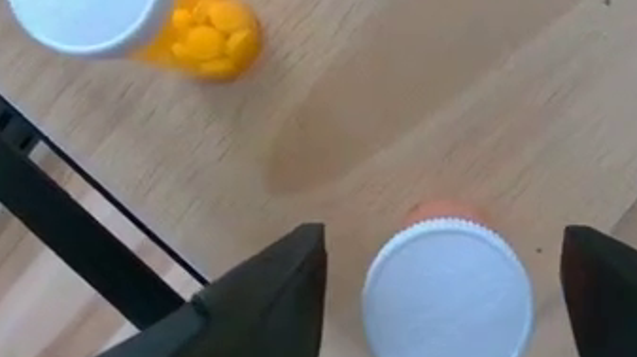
### Estimate the distance between the camera and the white cap at (x=448, y=284). I need it in cm.
The distance from the camera to the white cap at (x=448, y=284) is 9.4 centimeters.

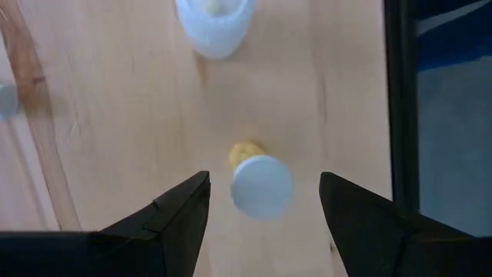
### Estimate the distance between the camera and the white bottle at (x=216, y=19). I need it in cm.
The distance from the camera to the white bottle at (x=216, y=19) is 9.3 centimeters.

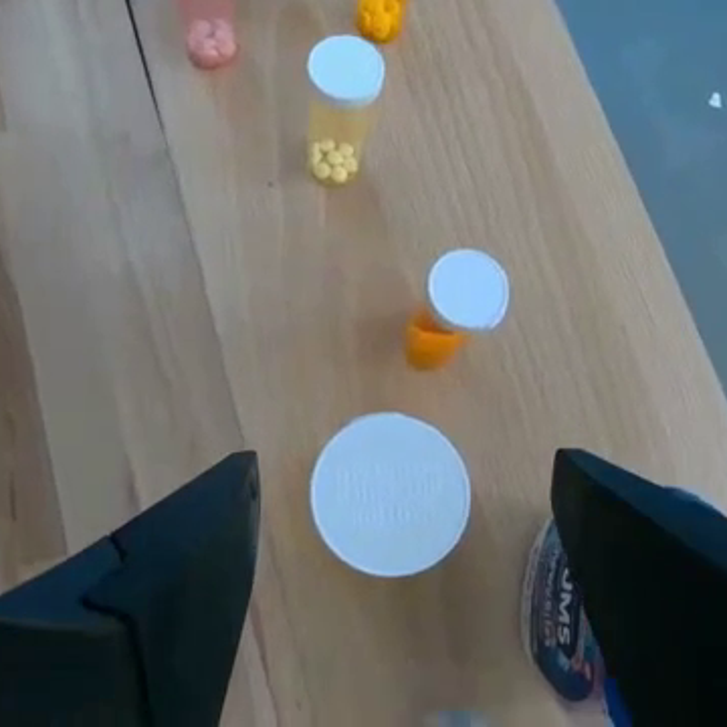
### Estimate the distance between the camera and the orange bottle at (x=469, y=293). I need it in cm.
The distance from the camera to the orange bottle at (x=469, y=293) is 20.2 centimeters.

